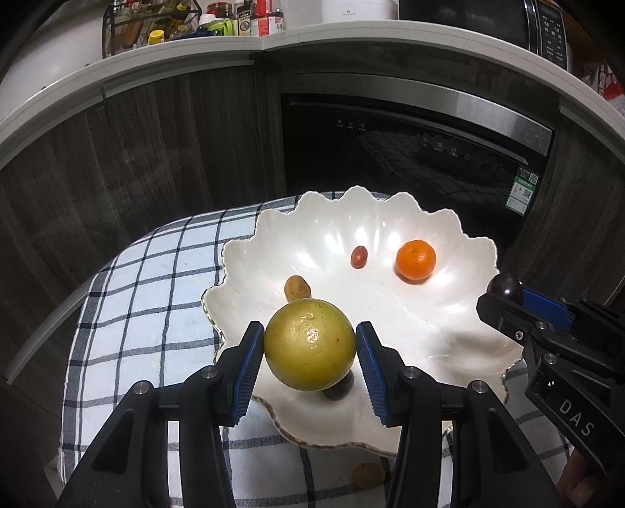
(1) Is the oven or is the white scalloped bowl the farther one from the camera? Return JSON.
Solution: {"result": "oven"}
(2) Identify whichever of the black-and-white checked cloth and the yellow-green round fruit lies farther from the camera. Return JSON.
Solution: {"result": "black-and-white checked cloth"}
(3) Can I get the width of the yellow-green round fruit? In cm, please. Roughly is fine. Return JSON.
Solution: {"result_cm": 4}
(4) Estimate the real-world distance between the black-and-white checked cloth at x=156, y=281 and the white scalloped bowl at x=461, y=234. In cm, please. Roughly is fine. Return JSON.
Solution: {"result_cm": 39}
